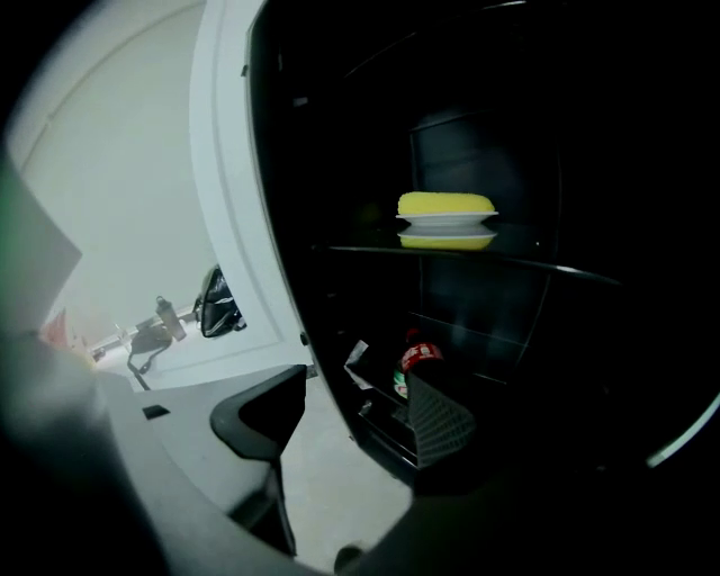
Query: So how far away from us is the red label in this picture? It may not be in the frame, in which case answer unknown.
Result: About 0.207 m
